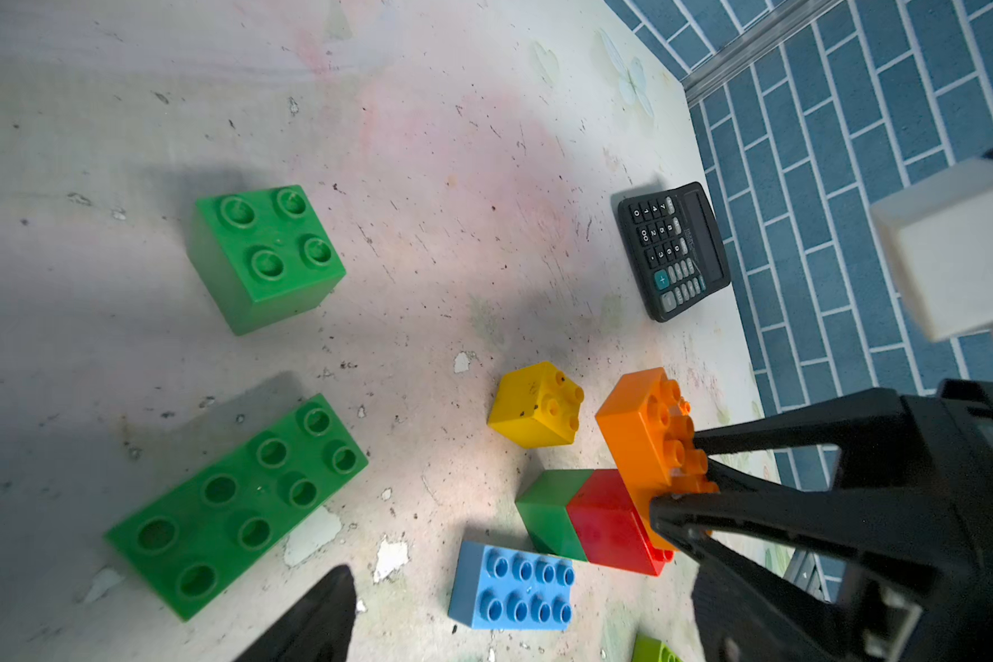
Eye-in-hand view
[request] In the camera's view, should the gripper head right or left to get from the green brick at pixel (207, 529) to the yellow brick at pixel (539, 398)?
[reply] right
[request] Does the green brick at pixel (207, 529) miss out on being the less distant of it and the yellow brick at pixel (539, 398) from the lens?
[reply] no
[request] Which half of the picture (right or left) would you mask so that the green brick at pixel (207, 529) disappears?
[reply] left
[request] Reading the picture upward from its lower edge, which comes last, the green brick at pixel (207, 529) or the yellow brick at pixel (539, 398)?
[reply] the yellow brick
[request] Treating the image as a 2D array with row 0 at the bottom, is the yellow brick at pixel (539, 398) in a higher-numbered row than the green brick at pixel (207, 529)?
[reply] yes
[request] Judging sizes from this photo as if everything were the same distance away, would you overestimate or underestimate the size of the yellow brick at pixel (539, 398) relative to the green brick at pixel (207, 529)?
[reply] underestimate
